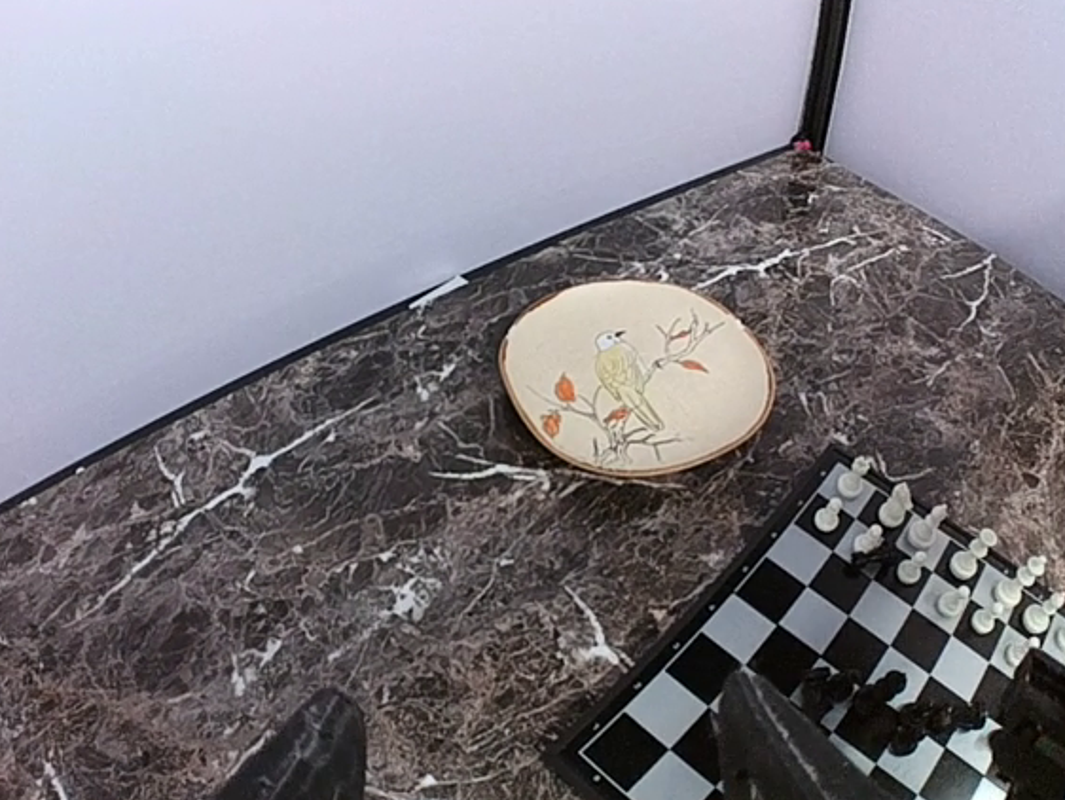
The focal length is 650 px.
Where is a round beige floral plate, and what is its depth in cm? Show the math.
Pixel: (633, 378)
Edge pixels: (503, 378), (774, 378)
Apparent size = 774 - 503 = 271 px
True size ≈ 19.8 cm
Depth = focal length × true size / apparent size = 650 × 19.8 / 271 = 47.5 cm
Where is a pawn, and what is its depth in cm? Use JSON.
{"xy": [899, 503], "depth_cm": 35.7}
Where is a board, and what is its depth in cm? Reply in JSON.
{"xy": [791, 611], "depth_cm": 33.6}
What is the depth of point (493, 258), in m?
0.634
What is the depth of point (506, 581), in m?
0.380
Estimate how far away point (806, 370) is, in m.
0.492
